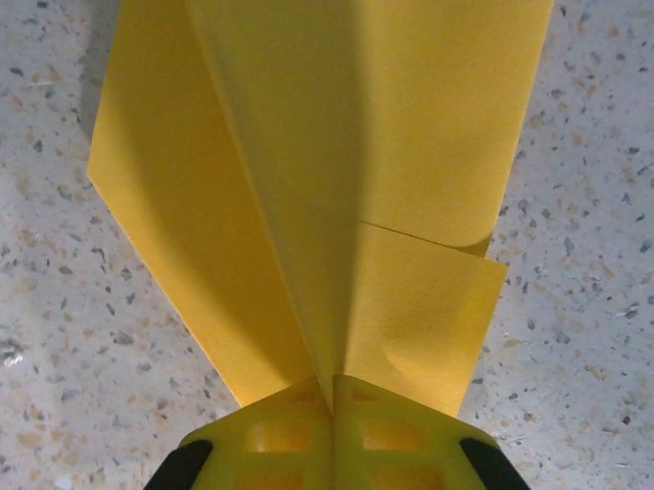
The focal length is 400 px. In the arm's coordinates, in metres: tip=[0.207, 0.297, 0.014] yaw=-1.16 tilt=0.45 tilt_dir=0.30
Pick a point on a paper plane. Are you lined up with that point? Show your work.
Paper plane: at (307, 152)
Going straight down, the gripper lands at: (334, 394)
Gap right in the image ~ -0.006 m
Gap up in the image ~ 0.057 m
Image right, in the arm's axes = (cos(yaw), sin(yaw)) = (cos(-1.16), sin(-1.16)) = (0.399, -0.917)
Image up, in the arm's axes = (-sin(yaw), cos(yaw)) = (0.917, 0.399)
Move = gap right * image right + gap up * image up = -0.006 * (0.399, -0.917) + 0.057 * (0.917, 0.399) = (0.050, 0.028) m
Goal = tip + move = (0.207, 0.297) + (0.050, 0.028) = (0.257, 0.325) m
Length of the move = sqrt(0.050**2 + 0.028**2) = 0.057 m
Lined up (within 0.02 m)? 0.057 >= 0.02, so no
